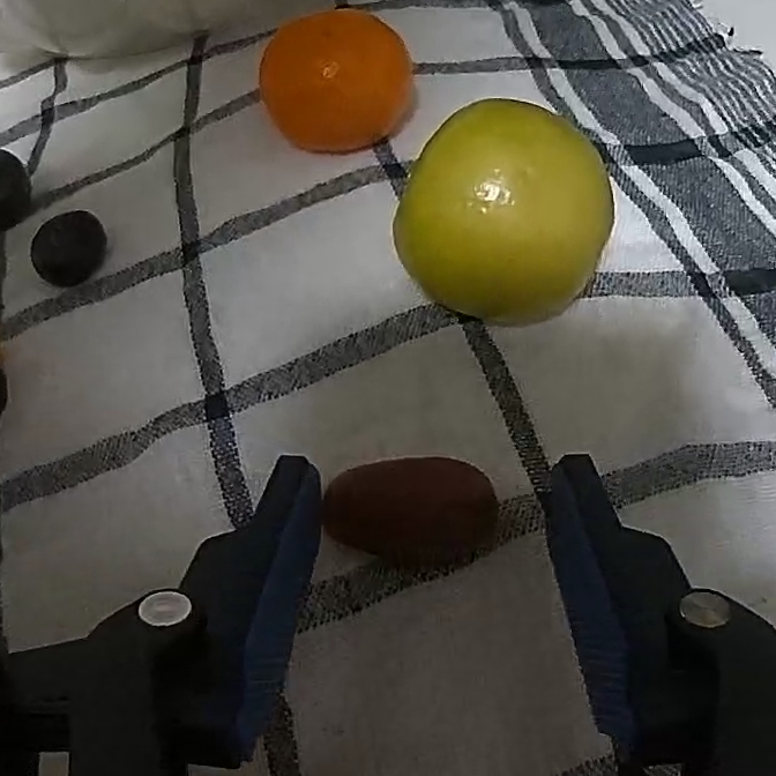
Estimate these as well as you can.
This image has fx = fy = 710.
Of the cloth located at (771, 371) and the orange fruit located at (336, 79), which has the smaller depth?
the cloth

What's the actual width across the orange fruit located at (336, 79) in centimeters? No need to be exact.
around 4cm

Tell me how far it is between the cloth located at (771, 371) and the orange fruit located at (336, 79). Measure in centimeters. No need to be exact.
around 14cm

